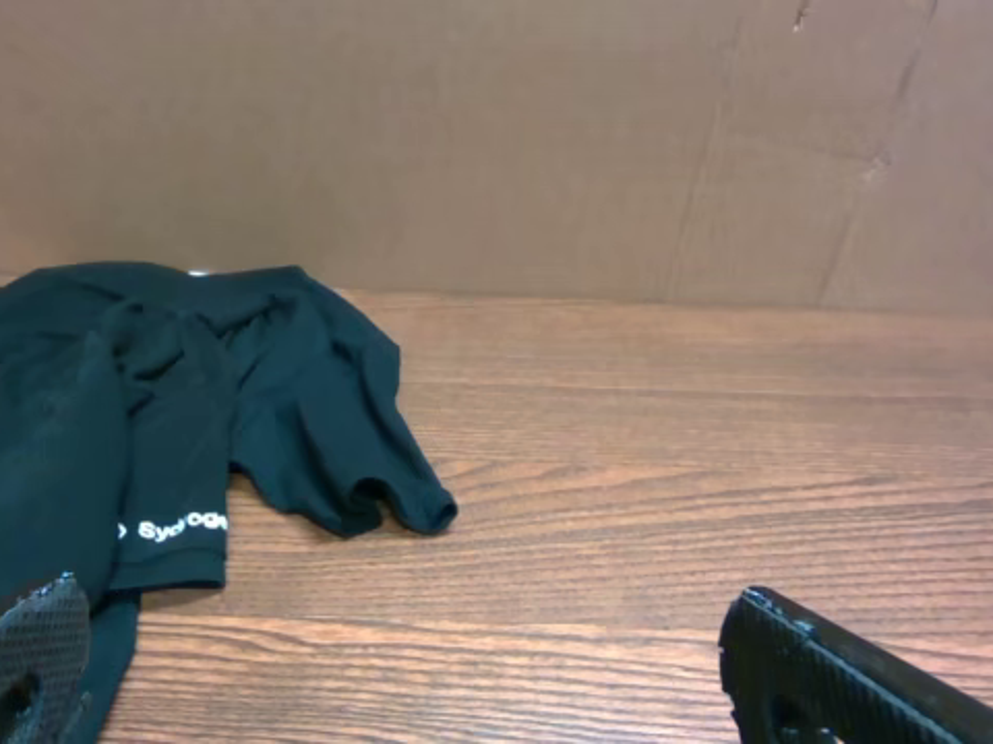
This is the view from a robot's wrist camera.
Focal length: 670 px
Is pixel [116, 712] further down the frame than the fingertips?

Yes.

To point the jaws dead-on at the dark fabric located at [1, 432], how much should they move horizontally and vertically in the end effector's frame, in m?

You'd move 0.232 metres to the left and 0.125 metres down.

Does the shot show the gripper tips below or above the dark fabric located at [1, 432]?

The gripper tips appear below the dark fabric located at [1, 432] in the shot.

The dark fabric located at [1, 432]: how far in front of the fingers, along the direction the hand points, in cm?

25.4 centimetres or so.

